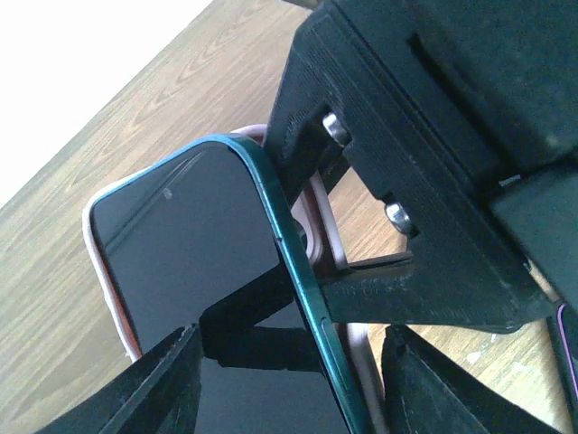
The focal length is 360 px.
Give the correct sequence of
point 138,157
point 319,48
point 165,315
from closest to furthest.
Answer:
point 319,48, point 165,315, point 138,157

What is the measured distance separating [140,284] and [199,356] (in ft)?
0.09

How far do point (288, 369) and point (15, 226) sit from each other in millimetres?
432

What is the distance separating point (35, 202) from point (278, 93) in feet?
1.40

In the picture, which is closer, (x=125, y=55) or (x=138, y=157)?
(x=138, y=157)

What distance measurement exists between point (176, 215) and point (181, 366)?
3.5cm

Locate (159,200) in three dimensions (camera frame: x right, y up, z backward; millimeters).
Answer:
(-33, 5, -90)

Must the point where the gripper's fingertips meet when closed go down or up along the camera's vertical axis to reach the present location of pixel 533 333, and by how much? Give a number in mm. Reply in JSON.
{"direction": "down", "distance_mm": 37}

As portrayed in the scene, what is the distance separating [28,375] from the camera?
0.32 metres

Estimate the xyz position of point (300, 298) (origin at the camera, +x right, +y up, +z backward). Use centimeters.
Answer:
(0.3, -1.6, -7.5)

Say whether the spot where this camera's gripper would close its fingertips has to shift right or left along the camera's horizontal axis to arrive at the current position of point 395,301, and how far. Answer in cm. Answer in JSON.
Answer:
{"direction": "right", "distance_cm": 2.0}

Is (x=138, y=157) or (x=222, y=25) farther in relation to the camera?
(x=222, y=25)

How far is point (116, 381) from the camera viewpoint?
0.06 m

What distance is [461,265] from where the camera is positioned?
5.7 centimetres

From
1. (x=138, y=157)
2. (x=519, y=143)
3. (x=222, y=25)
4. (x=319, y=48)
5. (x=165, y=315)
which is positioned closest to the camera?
(x=519, y=143)

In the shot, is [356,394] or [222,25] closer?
[356,394]

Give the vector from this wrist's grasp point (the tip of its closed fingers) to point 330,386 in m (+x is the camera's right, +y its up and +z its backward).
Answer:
(0.009, -0.001, 0.019)

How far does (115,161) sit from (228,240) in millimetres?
351

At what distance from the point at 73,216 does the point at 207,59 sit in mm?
223

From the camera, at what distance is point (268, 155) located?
0.266 feet

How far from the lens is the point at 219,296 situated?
88 mm

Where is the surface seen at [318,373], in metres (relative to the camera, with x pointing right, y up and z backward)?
(0.007, -0.033, -0.077)

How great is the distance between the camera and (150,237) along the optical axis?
95 mm

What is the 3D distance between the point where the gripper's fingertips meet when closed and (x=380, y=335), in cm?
17.2

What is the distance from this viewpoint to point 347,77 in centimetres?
6.1

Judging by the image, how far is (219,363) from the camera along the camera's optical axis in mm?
94

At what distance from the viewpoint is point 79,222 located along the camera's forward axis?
363 millimetres
